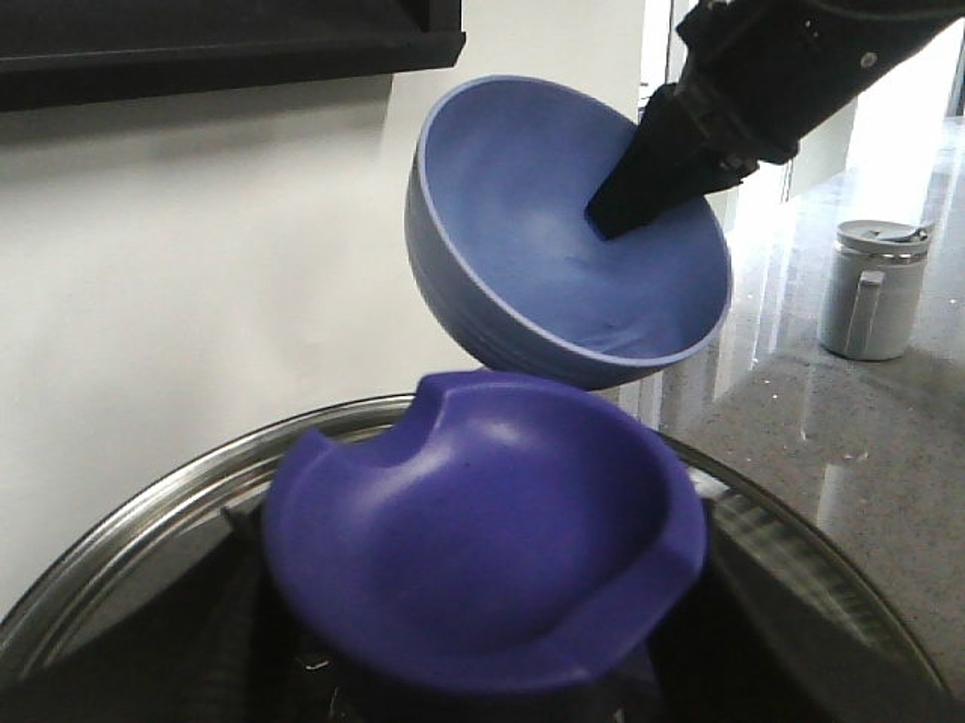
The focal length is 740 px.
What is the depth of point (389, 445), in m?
0.101
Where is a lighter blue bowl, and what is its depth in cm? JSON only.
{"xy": [567, 225], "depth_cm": 35.3}
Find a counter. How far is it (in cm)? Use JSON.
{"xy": [845, 452], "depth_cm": 61.0}
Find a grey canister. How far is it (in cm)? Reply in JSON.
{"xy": [875, 285], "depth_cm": 70.5}
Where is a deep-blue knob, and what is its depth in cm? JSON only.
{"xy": [483, 549], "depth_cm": 8.9}
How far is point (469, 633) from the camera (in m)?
0.080
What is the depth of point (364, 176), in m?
0.565
